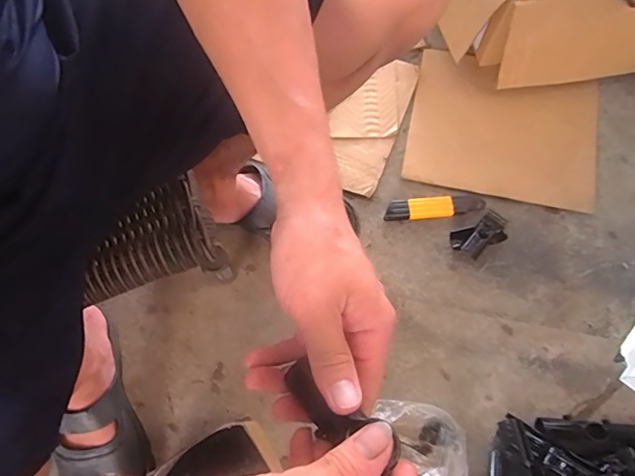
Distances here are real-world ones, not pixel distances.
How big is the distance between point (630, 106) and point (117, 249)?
2.739ft

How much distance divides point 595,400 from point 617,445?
63mm

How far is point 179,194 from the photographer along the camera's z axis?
1.694 ft

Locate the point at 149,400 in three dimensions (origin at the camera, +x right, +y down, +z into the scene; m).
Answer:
(-0.233, 0.226, 0.636)

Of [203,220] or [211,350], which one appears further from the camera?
[211,350]

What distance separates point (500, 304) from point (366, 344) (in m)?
0.476

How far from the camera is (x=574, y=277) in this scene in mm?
704

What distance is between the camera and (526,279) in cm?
70.1

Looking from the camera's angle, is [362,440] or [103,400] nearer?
[362,440]

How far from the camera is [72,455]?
56.1 cm

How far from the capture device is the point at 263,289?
69.0 centimetres

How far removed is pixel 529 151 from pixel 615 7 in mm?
226

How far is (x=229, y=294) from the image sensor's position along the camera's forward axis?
68.9 centimetres

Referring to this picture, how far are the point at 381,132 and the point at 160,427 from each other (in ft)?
1.817

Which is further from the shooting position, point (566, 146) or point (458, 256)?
point (566, 146)

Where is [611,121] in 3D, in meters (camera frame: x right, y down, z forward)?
(0.491, -0.194, 0.793)

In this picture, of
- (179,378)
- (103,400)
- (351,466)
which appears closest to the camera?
(351,466)

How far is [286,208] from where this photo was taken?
293 millimetres

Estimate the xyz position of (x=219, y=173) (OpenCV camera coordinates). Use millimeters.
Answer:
(-125, -81, 599)

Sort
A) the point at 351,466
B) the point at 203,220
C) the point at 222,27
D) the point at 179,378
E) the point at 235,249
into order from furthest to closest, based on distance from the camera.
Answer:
the point at 235,249 → the point at 179,378 → the point at 203,220 → the point at 222,27 → the point at 351,466

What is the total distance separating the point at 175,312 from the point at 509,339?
1.602 ft

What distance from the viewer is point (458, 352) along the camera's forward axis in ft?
2.182

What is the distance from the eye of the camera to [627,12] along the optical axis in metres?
0.703
